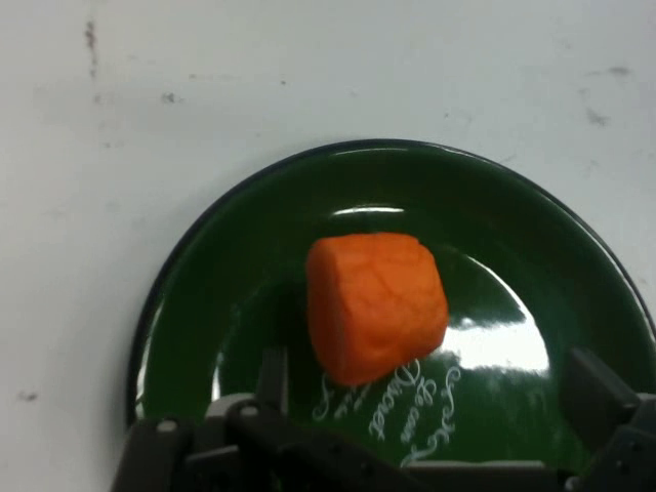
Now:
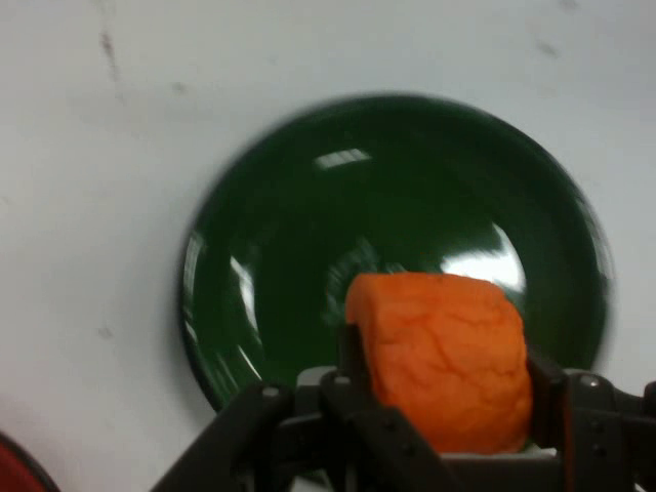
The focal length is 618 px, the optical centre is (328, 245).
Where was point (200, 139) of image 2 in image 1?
[188, 164]
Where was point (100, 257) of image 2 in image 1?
[41, 296]
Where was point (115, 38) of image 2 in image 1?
[102, 29]
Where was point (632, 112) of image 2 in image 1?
out of view
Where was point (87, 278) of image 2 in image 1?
[20, 320]
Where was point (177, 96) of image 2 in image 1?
[168, 109]
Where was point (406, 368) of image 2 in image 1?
moved
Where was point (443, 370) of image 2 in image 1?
moved
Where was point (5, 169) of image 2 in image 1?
out of view
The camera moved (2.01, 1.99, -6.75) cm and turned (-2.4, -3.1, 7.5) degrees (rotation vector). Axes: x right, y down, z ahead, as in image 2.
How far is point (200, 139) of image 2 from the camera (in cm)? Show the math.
In image 1: (188, 164)
Lens distortion: small
Corrected for the turn = (188, 164) rotated by (2.4, 3.1, -7.5) degrees = (211, 155)
Disparity in y = 155 − 139 = 16 px
Pixels from centre = 155 − 245 = -90 px
Depth = (focal length × move down − pixels from centre × move ahead) / disparity = (618 × 1.99 − (-90) × (-6.75)) / 16 = (1229.82 − 607.5) / 16 = 622.32 / 16 = 38.9 cm
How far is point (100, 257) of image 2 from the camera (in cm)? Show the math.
In image 1: (41, 296)
Lens distortion: small
Corrected for the turn = (41, 296) rotated by (2.4, 3.1, -7.5) degrees = (89, 303)
Disparity in y = 303 − 257 = 46 px
Pixels from centre = 303 − 245 = 58 px
Depth = (focal length × move down − pixels from centre × move ahead) / disparity = (618 × 1.99 − 58 × (-6.75)) / 46 = (1229.82 − (-391.5)) / 46 = 1621.32 / 46 = 35.2 cm
